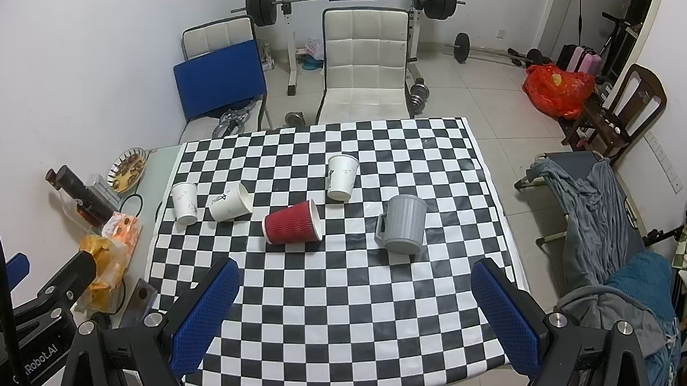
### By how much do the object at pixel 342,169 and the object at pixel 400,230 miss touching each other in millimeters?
77

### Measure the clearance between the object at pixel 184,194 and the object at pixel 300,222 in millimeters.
185

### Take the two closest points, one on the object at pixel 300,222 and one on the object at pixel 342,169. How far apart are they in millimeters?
52

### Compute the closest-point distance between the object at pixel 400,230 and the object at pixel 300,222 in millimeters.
114

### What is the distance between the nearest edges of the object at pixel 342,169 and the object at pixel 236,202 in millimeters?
177

